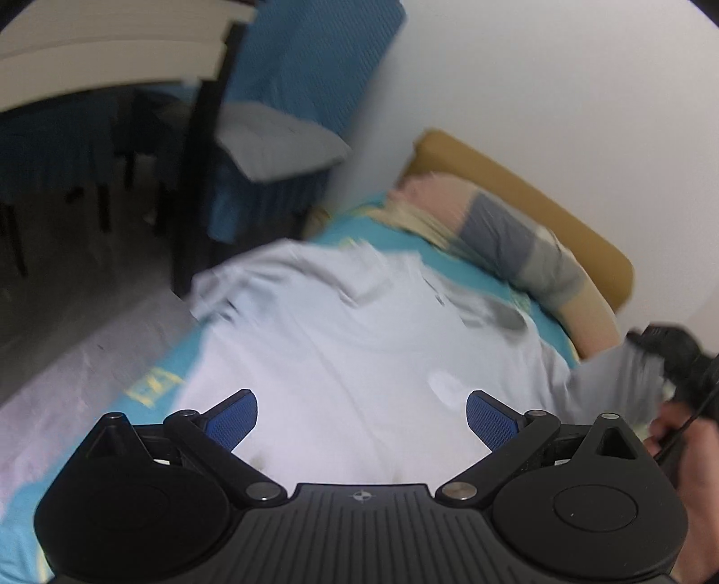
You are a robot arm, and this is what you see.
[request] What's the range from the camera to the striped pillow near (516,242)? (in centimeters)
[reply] 64.3cm
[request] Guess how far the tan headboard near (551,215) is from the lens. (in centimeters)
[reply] 86.8cm
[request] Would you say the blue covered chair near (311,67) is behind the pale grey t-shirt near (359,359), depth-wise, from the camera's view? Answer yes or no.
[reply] yes
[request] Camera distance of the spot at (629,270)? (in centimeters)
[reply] 85.9cm
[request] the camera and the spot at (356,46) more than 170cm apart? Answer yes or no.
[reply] no
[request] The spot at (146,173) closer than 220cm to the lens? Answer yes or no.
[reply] yes
